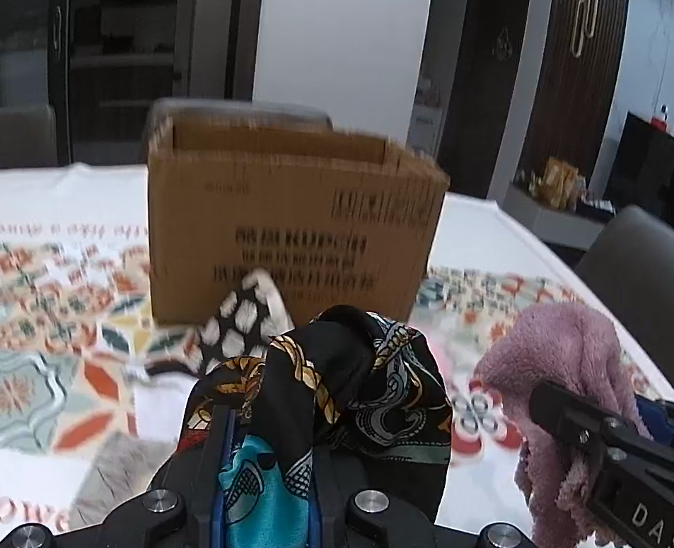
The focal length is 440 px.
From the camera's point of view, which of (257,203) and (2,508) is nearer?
(2,508)

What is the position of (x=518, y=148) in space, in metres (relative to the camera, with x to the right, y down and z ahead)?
(1.208, -0.821, 2.600)

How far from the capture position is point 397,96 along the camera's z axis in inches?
59.89

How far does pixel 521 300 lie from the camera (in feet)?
1.72

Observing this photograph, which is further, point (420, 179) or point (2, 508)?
point (420, 179)

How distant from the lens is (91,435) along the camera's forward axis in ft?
0.79

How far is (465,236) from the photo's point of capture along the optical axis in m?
0.67

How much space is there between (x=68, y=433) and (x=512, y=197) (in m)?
2.75

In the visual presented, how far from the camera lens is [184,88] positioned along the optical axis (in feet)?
5.23

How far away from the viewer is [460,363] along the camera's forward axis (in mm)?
390

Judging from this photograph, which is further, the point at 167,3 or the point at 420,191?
the point at 167,3

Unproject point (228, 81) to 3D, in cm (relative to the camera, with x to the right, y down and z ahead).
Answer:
(-36.9, -71.0, 144.6)

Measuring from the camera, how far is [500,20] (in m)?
2.73

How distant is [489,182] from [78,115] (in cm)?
319.6

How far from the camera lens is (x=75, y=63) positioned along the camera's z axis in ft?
8.84

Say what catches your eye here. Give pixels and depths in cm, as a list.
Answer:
- black patterned scarf (326,394): 10.0 cm

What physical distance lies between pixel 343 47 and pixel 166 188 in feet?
4.41

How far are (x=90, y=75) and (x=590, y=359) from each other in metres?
3.67
